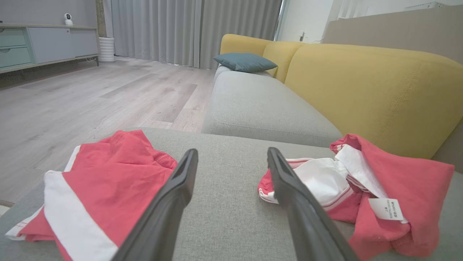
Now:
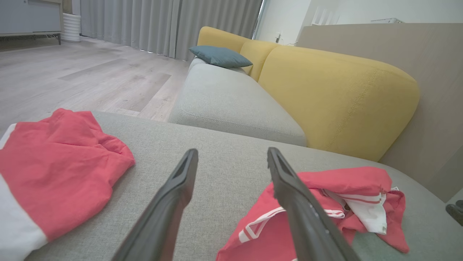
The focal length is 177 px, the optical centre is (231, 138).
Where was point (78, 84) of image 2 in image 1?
[117, 100]
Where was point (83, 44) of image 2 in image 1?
[118, 63]
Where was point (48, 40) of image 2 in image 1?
[88, 63]
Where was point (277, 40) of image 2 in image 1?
[301, 38]
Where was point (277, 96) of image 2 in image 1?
[307, 97]
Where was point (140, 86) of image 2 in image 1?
[170, 98]
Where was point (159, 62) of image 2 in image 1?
[185, 73]
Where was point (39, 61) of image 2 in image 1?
[82, 82]
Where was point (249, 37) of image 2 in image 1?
[271, 39]
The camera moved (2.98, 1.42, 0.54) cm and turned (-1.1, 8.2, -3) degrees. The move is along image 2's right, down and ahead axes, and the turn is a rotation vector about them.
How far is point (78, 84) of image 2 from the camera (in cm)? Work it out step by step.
In image 1: (117, 100)
Lens distortion: too large to triangulate
Depth ≈ 132.2 cm
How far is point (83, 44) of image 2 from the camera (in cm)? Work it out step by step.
In image 1: (118, 63)
Lens distortion: too large to triangulate
Depth ≈ 246.7 cm
